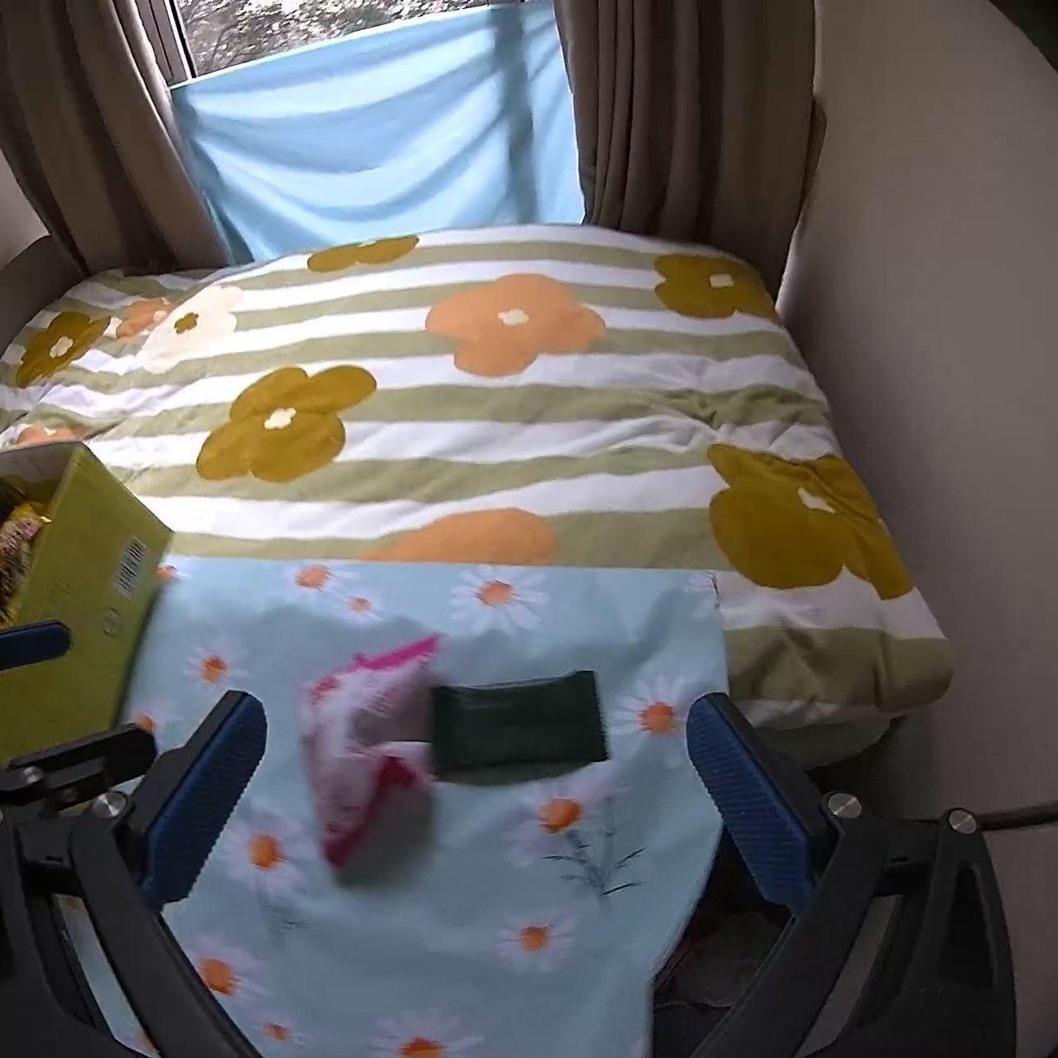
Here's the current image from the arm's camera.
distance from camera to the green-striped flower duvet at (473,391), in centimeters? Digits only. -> 67.8
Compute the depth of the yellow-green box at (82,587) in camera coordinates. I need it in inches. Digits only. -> 10.1
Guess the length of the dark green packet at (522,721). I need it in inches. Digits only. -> 3.7
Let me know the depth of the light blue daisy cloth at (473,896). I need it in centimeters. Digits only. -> 21.7
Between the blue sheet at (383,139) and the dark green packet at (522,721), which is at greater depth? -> blue sheet
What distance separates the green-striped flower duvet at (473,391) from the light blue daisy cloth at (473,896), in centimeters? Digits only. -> 61.6
